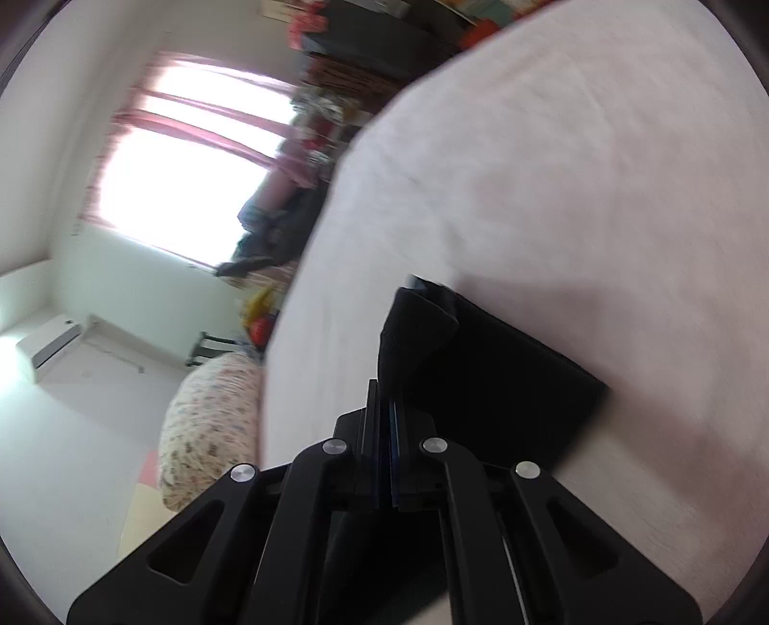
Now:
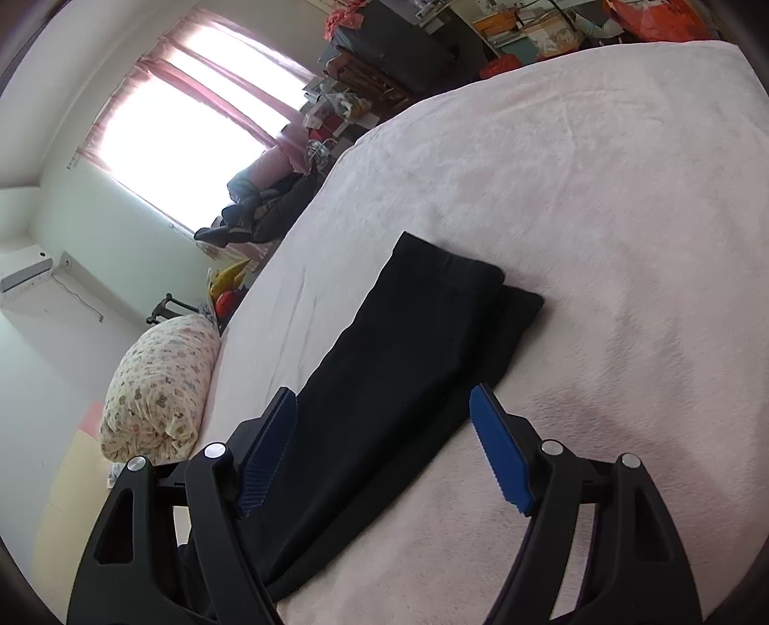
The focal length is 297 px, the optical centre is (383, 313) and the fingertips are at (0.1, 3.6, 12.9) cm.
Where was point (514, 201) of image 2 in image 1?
[550, 217]
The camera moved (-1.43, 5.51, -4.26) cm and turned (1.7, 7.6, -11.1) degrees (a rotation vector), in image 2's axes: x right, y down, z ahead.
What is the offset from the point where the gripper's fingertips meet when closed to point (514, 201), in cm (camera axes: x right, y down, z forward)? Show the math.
Same point in image 1: (550, 217)
Lens distortion: too large to triangulate
Depth by eye: about 20.4 cm
Right of the camera: about 10.2 cm
Down from the camera: about -8.7 cm
Offset = (right, down, depth) - fingertips = (10.2, -8.7, 20.4) - (0.1, 3.6, 12.9) = (10.1, -12.3, 7.5) cm
Is that point where the fingertips would close? no
